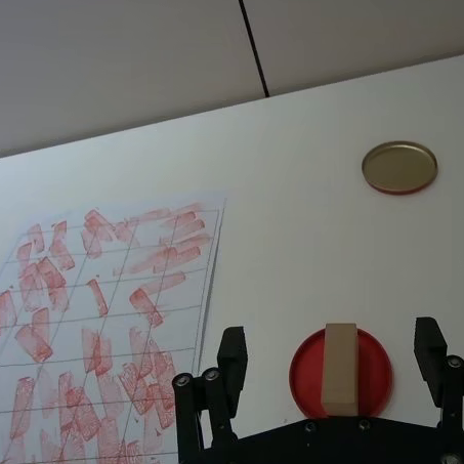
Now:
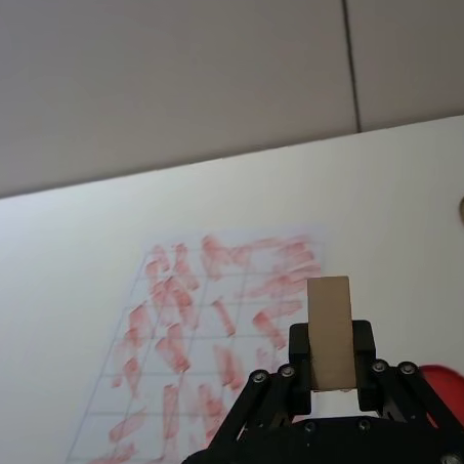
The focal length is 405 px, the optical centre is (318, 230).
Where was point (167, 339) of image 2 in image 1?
[31, 326]
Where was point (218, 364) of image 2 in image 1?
[86, 348]
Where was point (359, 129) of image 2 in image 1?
[266, 93]
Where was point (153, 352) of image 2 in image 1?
[12, 342]
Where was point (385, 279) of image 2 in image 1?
[279, 243]
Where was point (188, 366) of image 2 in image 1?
[51, 353]
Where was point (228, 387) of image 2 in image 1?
[93, 373]
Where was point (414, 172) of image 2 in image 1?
[319, 133]
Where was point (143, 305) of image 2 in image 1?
[9, 291]
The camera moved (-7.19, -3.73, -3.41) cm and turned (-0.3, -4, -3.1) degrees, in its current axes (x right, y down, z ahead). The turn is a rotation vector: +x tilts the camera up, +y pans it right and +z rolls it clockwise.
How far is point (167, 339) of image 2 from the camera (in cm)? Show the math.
In image 1: (31, 326)
Lens distortion: small
Corrected for the turn = (31, 326) rotated by (0.3, 4, 3.1) degrees = (67, 305)
Disparity in x = 67 - 167 = -100 px
Pixels from centre = 67 - 318 = -251 px
Depth = (focal length · move right - pixels from centre · move ahead) / disparity = (405 · (-7.19) - (-251) · (-3.41)) / (-100) = (-2911.95 - 855.91) / (-100) = -3767.86 / (-100) = 37.7 cm
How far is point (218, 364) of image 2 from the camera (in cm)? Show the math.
In image 1: (86, 348)
Lens distortion: small
Corrected for the turn = (86, 348) rotated by (0.3, 4, 3.1) degrees = (117, 330)
Disparity in x = 117 - 218 = -101 px
Pixels from centre = 117 - 318 = -201 px
Depth = (focal length · move right - pixels from centre · move ahead) / disparity = (405 · (-7.19) - (-201) · (-3.41)) / (-101) = (-2911.95 - 685.41) / (-101) = -3597.36 / (-101) = 35.6 cm
